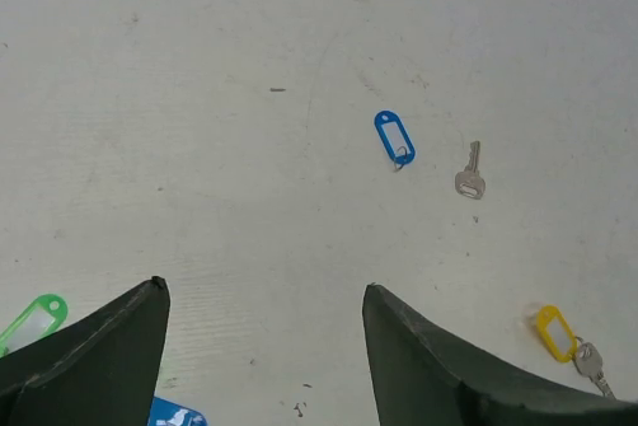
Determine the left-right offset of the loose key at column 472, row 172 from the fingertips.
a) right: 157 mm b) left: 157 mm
a)
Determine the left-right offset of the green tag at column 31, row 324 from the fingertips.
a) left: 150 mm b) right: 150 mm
a)
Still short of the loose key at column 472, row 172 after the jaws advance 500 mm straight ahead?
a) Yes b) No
b)
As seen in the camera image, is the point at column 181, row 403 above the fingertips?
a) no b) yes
a)
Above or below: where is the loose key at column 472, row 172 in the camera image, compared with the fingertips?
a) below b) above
b)
